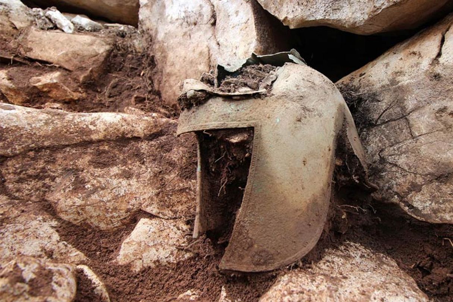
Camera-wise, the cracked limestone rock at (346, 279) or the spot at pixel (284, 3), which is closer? the cracked limestone rock at (346, 279)
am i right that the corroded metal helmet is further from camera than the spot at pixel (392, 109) no
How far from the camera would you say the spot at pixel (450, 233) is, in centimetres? 53.0 centimeters
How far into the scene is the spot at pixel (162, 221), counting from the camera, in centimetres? 57.9 centimeters
